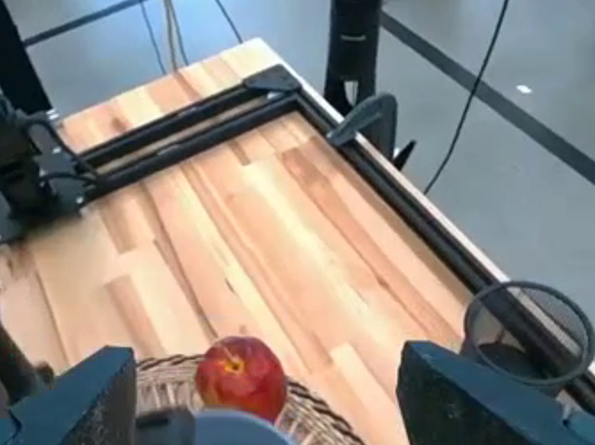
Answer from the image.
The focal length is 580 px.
Quick check: width of the apple, in cm? Just the number.

7.6

How far into the scene is the apple, counting from the camera, in cm? Just the number.

46.1

